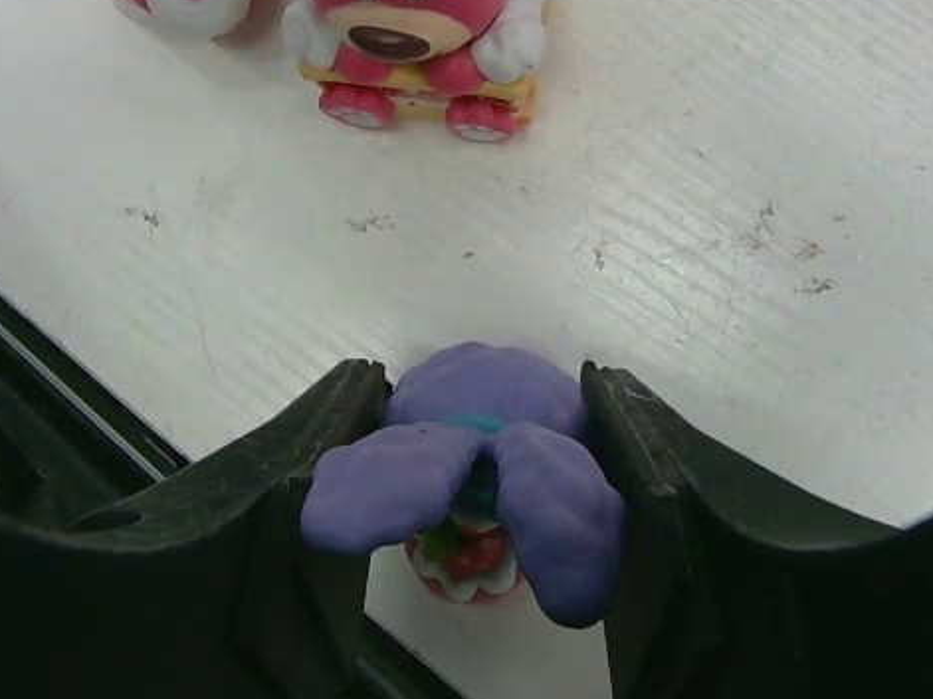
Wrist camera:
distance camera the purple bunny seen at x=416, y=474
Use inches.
3.4 inches
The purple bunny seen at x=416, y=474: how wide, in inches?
1.2 inches
